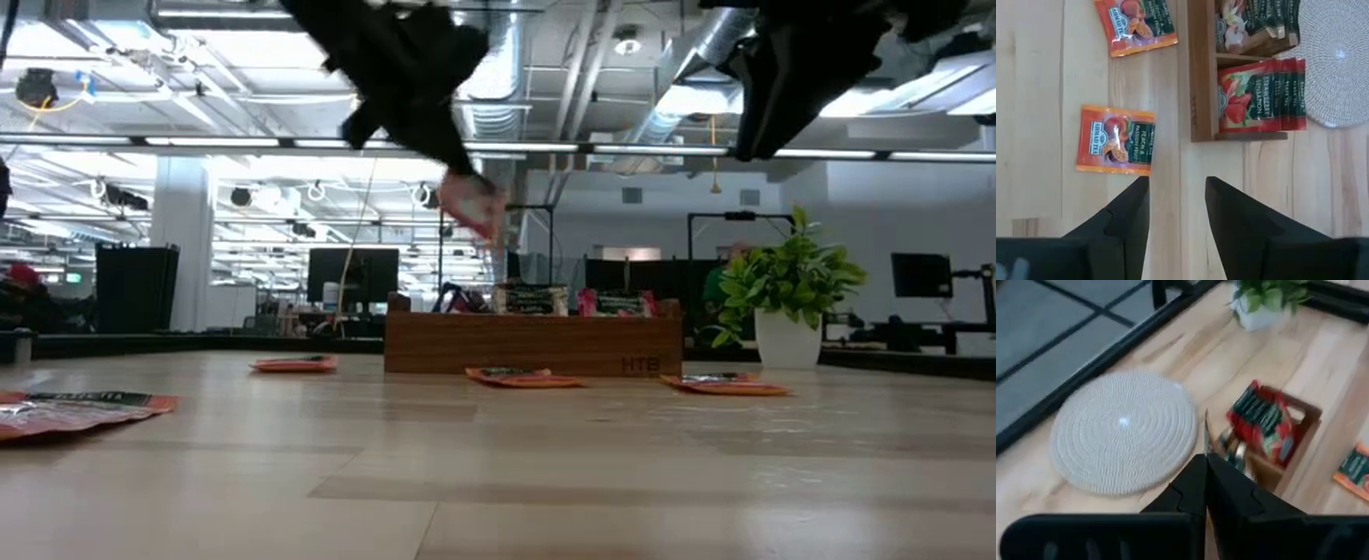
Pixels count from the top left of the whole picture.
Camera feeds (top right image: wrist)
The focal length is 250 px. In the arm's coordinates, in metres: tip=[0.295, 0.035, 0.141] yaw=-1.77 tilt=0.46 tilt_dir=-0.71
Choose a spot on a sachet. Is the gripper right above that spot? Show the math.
Sachet: pixel (1116, 139)
Where the gripper would land: (1128, 166)
Offset right in the picture ≈ -0.013 m
Offset up in the picture ≈ 0.026 m
Picture right, in the arm's axes = (cos(yaw), sin(yaw)) = (cos(-1.77), sin(-1.77)) = (-0.198, -0.980)
Picture up, in the arm's axes = (-sin(yaw), cos(yaw)) = (0.980, -0.198)
Move = offset right · picture right + offset up · picture up = -0.013 · (-0.198, -0.980) + 0.026 · (0.980, -0.198) = (0.028, 0.008) m
Target = tip + move = (0.295, 0.035) + (0.028, 0.008) = (0.323, 0.043) m
Distance to move = √(0.028² + 0.008²) = 0.029 m
Lined up (within 0.02 m)? 0.029 ≥ 0.02, so no
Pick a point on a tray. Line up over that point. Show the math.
Tray: pixel (1198, 92)
Where the gripper would land: (1128, 166)
Offset right in the picture ≈ 0.069 m
Offset up in the picture ≈ 0.075 m
Picture right, in the arm's axes = (cos(yaw), sin(yaw)) = (cos(-1.77), sin(-1.77)) = (-0.198, -0.980)
Picture up, in the arm's axes = (-sin(yaw), cos(yaw)) = (0.980, -0.198)
Move = offset right · picture right + offset up · picture up = 0.069 · (-0.198, -0.980) + 0.075 · (0.980, -0.198) = (0.060, -0.082) m
Target = tip + move = (0.295, 0.035) + (0.060, -0.082) = (0.355, -0.047) m
Distance to move = √(0.060² + (-0.082)²) = 0.102 m
Lined up before moving (within 0.02 m)? 0.102 ≥ 0.02, so no
